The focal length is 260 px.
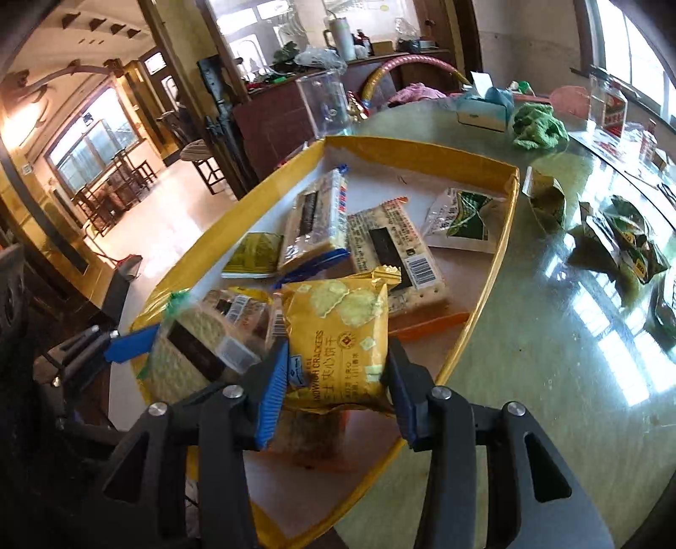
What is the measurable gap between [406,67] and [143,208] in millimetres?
3694

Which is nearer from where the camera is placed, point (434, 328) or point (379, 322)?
point (379, 322)

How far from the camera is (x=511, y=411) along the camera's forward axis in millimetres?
63

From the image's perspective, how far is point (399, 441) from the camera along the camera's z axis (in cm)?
9.2

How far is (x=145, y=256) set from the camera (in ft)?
6.611

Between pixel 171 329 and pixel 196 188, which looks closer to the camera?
pixel 171 329

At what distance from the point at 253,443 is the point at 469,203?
0.209 m

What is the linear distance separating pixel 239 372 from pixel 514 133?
484mm

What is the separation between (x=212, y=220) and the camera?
6.469 feet

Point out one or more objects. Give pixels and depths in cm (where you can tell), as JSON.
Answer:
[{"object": "tissue box", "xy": [486, 108], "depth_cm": 29.2}, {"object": "yellow sandwich-cracker pack", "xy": [338, 321], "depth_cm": 12.2}, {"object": "green cloth", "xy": [537, 127]}, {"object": "round cracker pack", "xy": [190, 351], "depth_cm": 13.3}, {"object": "glass table", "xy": [549, 338]}, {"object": "clear jug", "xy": [325, 101]}]

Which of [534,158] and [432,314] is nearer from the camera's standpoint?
[432,314]

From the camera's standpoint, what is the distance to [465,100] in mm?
305

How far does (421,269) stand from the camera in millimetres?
161

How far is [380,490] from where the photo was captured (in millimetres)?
130

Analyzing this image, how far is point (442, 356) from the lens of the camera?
0.142m

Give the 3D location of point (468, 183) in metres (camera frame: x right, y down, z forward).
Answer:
(0.129, -0.092, 0.217)

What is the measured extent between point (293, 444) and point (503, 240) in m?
0.169

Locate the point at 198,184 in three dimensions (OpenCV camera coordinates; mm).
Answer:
(-1617, -1107, 2620)
